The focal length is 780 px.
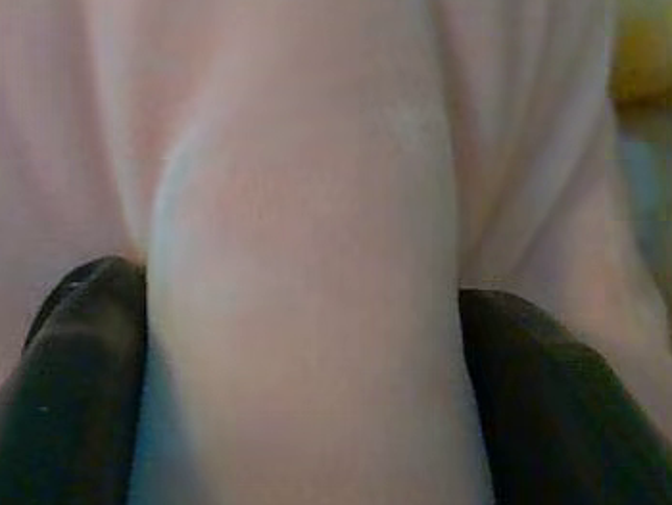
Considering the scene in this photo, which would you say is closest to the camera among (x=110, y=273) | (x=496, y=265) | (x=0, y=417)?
(x=0, y=417)

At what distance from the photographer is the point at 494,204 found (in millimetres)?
114

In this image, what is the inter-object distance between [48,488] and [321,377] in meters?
0.028

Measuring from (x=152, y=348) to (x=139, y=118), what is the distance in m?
0.029

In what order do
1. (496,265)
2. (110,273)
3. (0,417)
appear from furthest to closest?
(496,265), (110,273), (0,417)

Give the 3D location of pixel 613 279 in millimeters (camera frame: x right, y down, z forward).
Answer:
(43, 4, 130)

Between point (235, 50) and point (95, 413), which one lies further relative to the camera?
point (235, 50)

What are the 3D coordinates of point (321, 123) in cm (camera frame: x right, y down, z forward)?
(-0.2, -1.4, 8.8)

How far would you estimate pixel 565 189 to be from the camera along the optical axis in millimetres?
126

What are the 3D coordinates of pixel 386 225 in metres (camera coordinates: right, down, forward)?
(0.005, -0.003, 0.085)

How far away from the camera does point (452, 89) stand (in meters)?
0.109

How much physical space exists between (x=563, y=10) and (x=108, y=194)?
8.0 cm

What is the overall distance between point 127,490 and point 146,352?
0.016 metres

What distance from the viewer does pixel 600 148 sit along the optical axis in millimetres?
134

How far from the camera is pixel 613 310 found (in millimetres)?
129

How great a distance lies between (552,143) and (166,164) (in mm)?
63

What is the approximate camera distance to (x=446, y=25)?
0.112 m

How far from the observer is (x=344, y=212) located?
0.084m

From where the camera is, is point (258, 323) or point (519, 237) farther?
point (519, 237)

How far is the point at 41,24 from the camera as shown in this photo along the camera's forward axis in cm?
9.6

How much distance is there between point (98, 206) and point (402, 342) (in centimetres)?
4.3

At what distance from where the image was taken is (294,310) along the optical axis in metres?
0.079

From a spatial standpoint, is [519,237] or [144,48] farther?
[519,237]
